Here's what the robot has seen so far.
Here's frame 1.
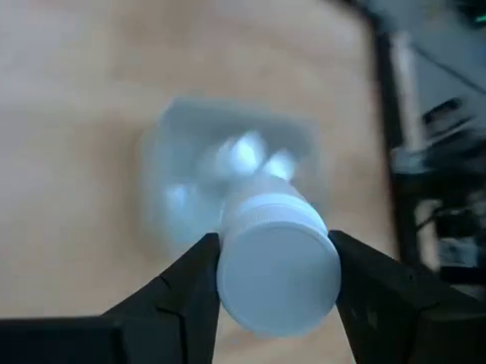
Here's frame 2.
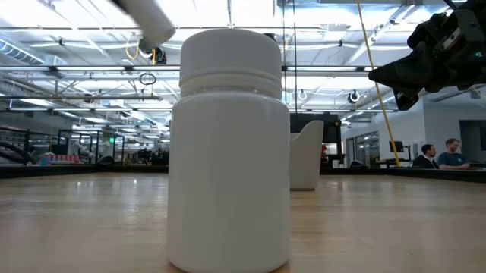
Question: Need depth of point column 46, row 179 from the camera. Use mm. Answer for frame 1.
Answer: About 282mm.

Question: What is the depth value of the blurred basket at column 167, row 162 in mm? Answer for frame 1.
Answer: About 357mm.

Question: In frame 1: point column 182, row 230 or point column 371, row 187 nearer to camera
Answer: Point column 182, row 230.

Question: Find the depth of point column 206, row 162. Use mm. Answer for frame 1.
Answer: About 390mm.

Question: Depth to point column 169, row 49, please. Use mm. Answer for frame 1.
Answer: About 378mm.

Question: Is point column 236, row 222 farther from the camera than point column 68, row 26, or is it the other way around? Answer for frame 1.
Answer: Point column 68, row 26.

